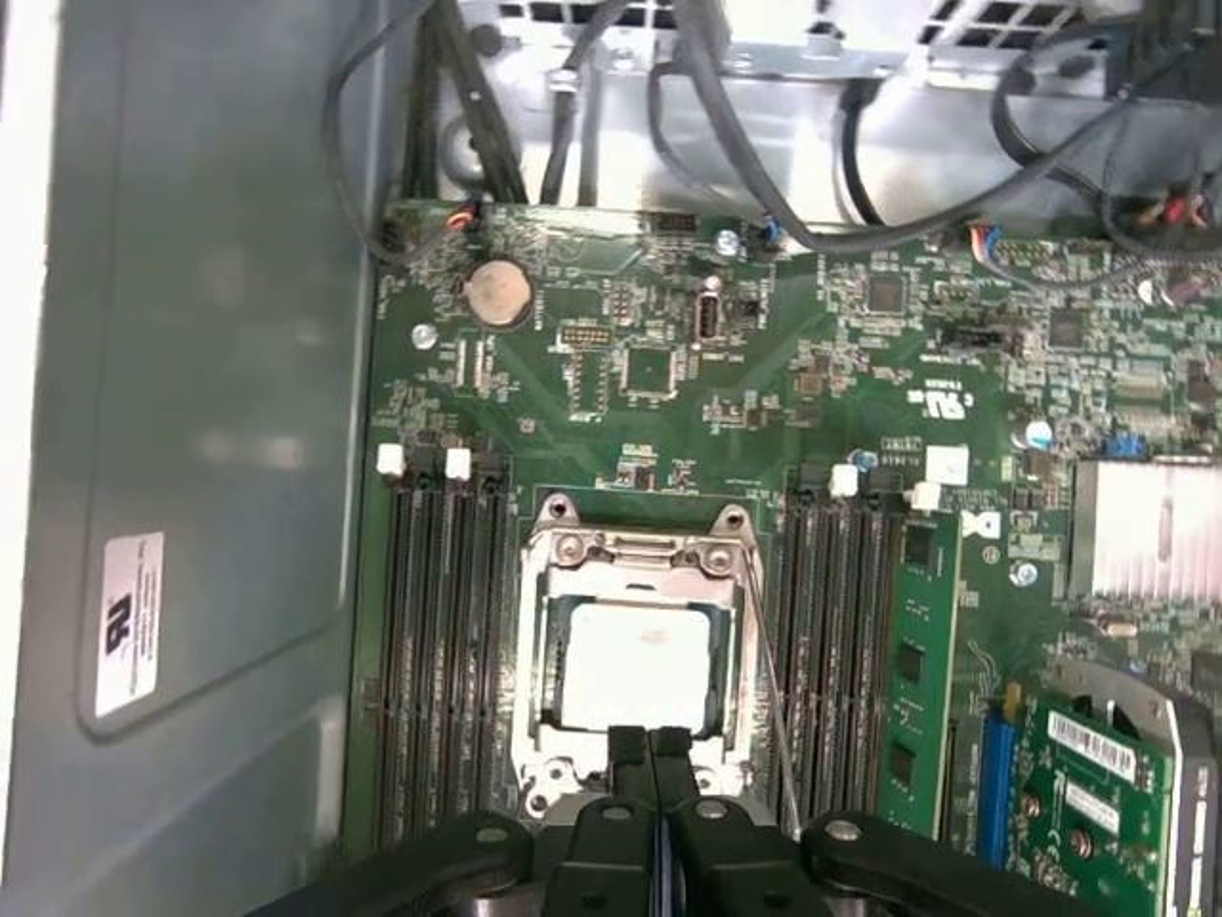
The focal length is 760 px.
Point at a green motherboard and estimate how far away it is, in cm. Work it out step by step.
Position in the image: (898, 411)
Edges: (362, 526), (1107, 566)
Span in the image = √((1107 − 362)² + (566 − 526)²) = 746 px
Physical span ≈ 23.0 cm
Depth = focal length × physical span / span in the image = 760 × 23.0 / 746 = 23.4 cm
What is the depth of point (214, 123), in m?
0.143
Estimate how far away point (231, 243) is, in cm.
15.6
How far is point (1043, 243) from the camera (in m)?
0.239
